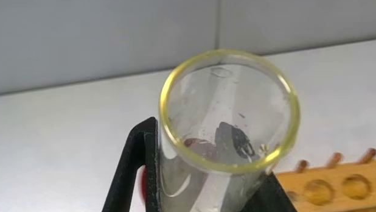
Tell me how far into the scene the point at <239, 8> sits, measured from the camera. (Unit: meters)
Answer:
roughly 0.432 meters
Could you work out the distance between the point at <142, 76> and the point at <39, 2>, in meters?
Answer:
roughly 0.154 meters
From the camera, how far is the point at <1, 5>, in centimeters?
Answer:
roughly 38.0 centimeters
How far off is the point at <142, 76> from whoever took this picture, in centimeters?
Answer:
roughly 49.2 centimeters
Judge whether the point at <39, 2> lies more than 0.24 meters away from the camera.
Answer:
yes
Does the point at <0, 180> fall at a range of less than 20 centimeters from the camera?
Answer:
no
